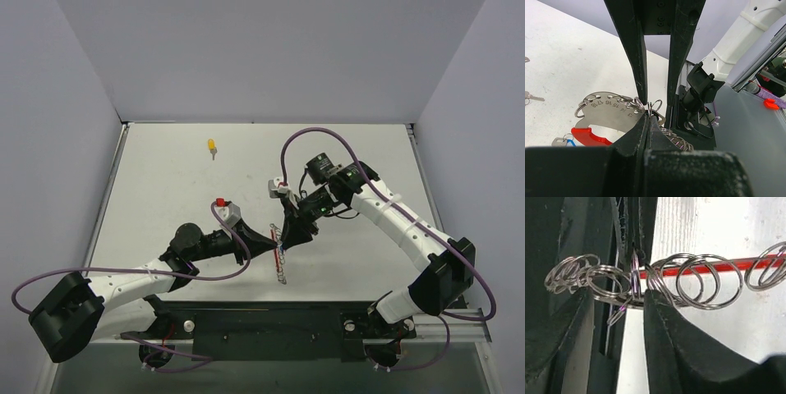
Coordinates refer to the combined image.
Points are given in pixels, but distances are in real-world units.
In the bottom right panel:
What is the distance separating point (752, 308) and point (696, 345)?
0.26 m

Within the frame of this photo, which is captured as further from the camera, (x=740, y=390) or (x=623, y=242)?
(x=623, y=242)

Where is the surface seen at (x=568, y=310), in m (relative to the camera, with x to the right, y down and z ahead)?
(-0.027, 0.005, 0.115)

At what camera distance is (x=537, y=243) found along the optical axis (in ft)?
1.34

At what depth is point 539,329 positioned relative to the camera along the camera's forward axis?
0.10 meters

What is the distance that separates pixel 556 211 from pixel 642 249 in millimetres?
285

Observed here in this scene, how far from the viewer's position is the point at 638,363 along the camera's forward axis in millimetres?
374

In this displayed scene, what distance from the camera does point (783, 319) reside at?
33.1 centimetres

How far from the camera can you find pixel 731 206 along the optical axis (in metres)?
0.34

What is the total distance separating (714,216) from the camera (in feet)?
1.14

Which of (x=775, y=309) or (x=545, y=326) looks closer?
(x=545, y=326)

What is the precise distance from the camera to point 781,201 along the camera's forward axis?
0.33 m

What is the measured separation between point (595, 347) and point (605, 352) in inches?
0.48

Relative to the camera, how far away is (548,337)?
0.09 metres

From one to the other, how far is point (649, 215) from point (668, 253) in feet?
0.74

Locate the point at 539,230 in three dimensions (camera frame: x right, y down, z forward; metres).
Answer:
(-0.130, -0.072, 0.406)

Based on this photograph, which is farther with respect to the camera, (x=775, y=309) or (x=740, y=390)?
(x=775, y=309)

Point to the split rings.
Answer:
(618, 300)
